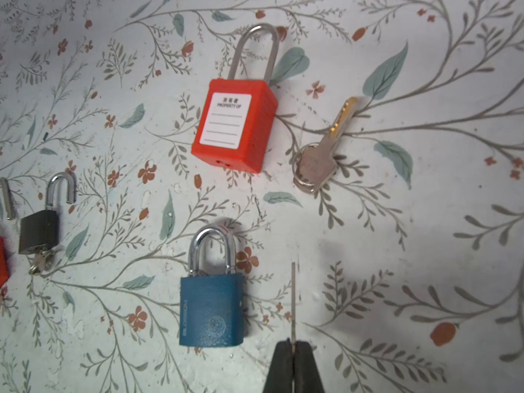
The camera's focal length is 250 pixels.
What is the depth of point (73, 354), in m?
0.179
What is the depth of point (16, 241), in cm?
22.6
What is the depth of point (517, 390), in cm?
9.7
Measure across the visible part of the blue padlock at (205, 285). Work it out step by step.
Actual size ≈ 3.6 cm
Edge pixels: (180, 285), (242, 286)
Apparent size = √((242 - 180)² + (286 - 285)²) = 62 px
